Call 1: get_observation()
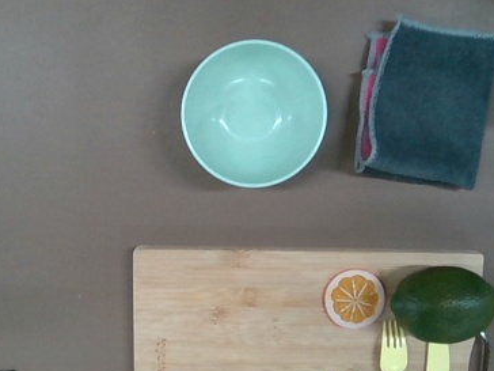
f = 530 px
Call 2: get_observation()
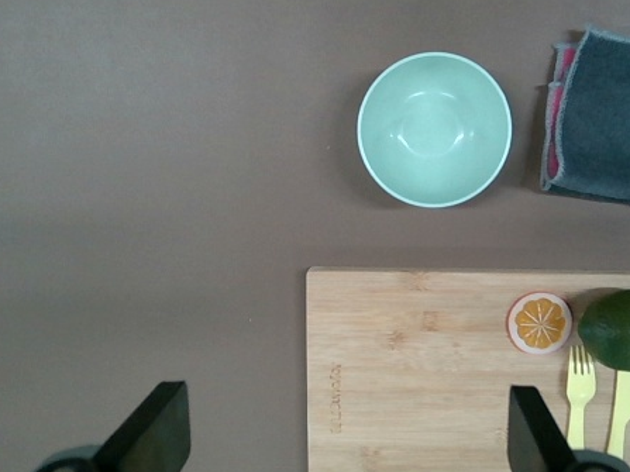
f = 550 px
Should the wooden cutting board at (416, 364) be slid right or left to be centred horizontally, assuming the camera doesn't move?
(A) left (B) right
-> (A)
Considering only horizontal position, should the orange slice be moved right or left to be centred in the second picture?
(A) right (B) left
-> (B)
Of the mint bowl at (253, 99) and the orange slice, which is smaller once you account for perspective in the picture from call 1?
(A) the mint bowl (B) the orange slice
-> (B)
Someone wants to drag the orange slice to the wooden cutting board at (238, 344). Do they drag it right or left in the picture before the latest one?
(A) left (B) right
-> (A)
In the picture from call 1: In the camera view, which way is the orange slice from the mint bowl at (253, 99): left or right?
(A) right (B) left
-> (A)
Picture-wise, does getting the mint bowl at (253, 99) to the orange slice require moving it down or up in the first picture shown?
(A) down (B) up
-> (A)
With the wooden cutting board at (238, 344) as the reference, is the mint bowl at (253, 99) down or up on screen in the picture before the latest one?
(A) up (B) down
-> (A)
